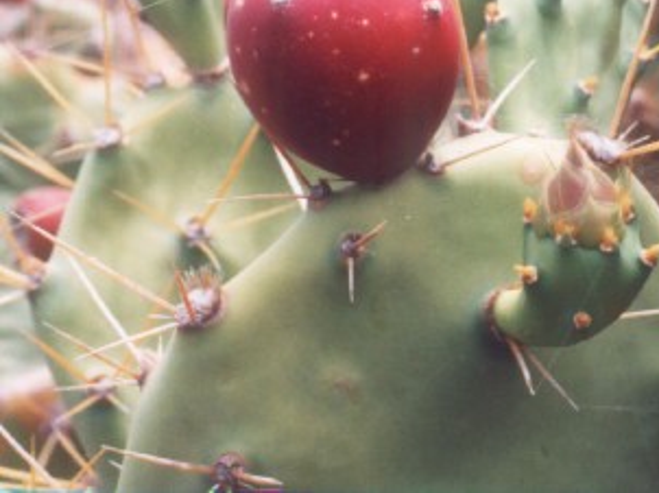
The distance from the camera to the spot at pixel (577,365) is 20.2 in.
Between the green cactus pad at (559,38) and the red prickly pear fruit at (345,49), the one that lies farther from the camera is the green cactus pad.
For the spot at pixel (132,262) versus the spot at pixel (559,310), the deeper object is the spot at pixel (132,262).
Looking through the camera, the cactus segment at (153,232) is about 23.7 in away.
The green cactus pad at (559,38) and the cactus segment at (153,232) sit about 5.0 in from each other.
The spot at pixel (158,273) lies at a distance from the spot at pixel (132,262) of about 0.3 in.
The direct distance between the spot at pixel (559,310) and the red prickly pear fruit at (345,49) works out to 2.8 in.
